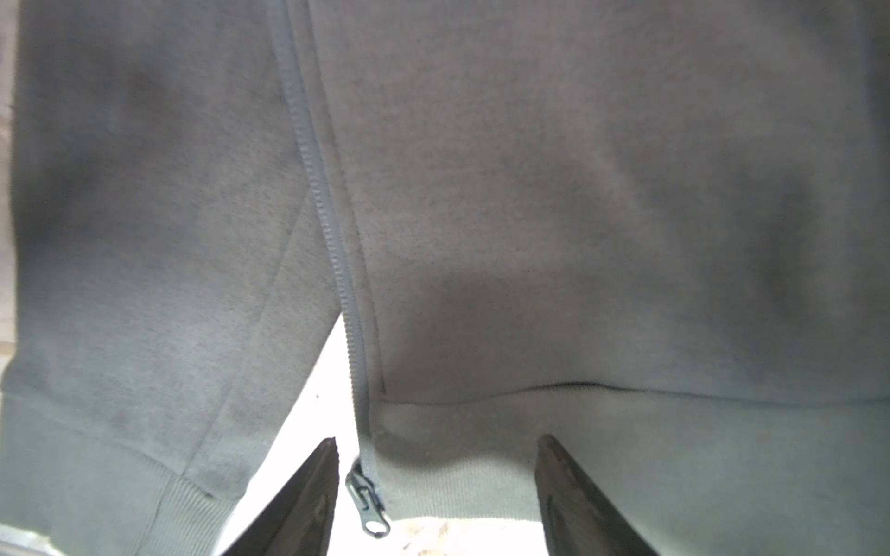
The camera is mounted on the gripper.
Figure out the distance from the fingertips to the zipper slider seen at 369,508. (Unit: cm) No need to be exact.
Answer: 5
